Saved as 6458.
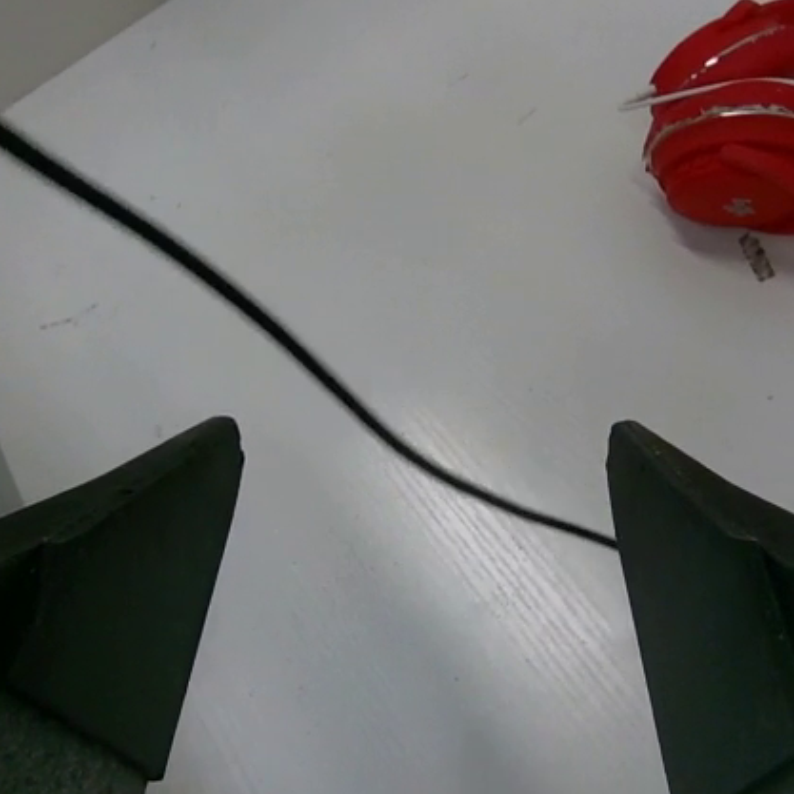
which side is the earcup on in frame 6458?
right

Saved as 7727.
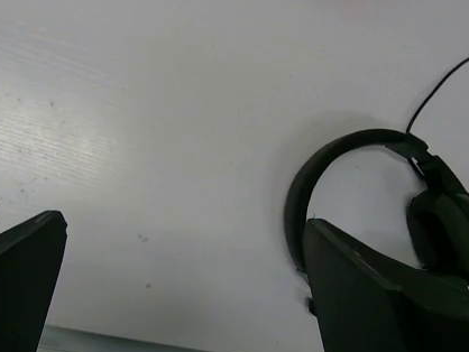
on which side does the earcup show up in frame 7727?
right

